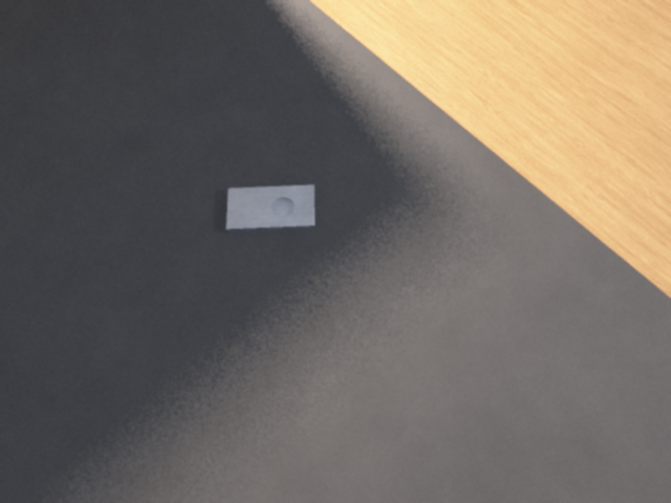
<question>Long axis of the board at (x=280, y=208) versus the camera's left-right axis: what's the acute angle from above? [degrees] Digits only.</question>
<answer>1</answer>
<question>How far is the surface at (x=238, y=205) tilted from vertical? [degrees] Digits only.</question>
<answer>90</answer>
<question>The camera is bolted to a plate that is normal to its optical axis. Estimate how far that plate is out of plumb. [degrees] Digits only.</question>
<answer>66</answer>
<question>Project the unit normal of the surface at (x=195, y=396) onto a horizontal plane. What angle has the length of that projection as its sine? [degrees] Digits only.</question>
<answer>0</answer>
